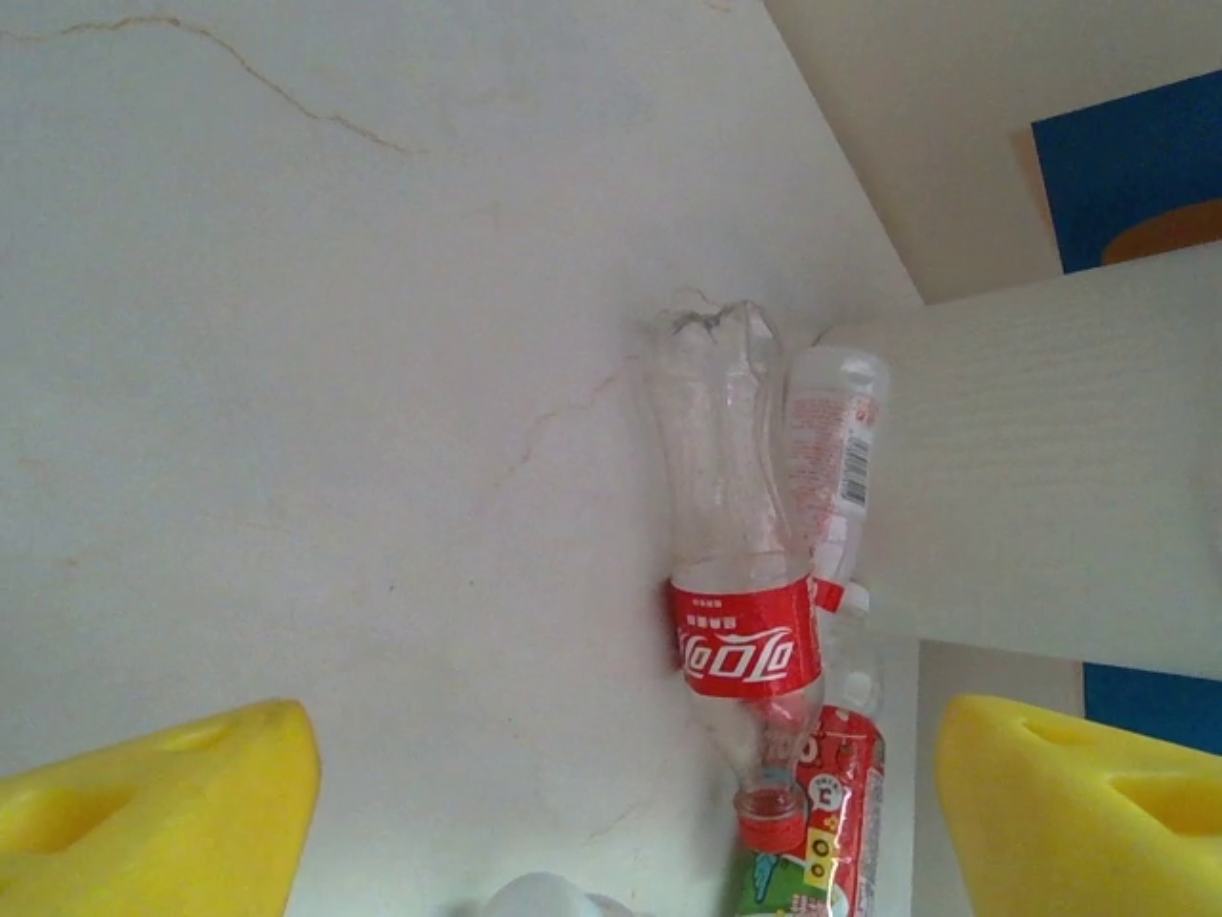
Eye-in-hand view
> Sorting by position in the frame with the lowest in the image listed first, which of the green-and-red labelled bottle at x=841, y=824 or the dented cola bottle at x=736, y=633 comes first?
The green-and-red labelled bottle
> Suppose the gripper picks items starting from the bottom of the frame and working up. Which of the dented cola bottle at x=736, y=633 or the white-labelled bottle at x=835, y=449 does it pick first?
The dented cola bottle
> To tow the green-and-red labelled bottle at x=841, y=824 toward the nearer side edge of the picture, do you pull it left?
No
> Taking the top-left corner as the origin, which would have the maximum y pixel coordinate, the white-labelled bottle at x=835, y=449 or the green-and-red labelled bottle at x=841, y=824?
The green-and-red labelled bottle
